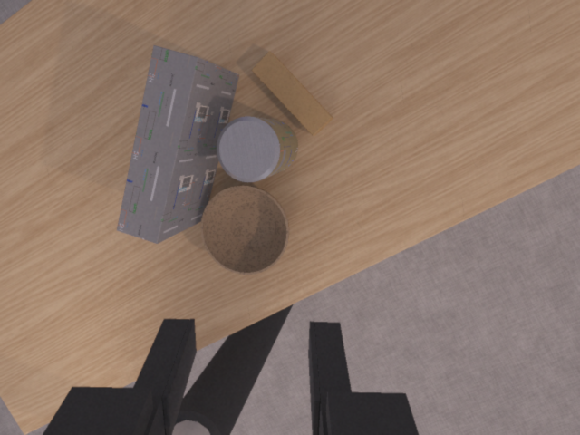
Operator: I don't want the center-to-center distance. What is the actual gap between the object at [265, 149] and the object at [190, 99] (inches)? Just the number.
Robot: 1.2
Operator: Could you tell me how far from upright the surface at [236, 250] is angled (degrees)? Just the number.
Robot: 45
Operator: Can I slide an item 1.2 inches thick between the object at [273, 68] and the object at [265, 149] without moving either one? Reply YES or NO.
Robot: NO
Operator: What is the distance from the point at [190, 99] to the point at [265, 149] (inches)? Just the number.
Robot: 3.4
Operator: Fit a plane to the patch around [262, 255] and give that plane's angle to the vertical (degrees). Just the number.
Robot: 43
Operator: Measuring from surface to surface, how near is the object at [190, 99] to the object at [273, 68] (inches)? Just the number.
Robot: 0.8
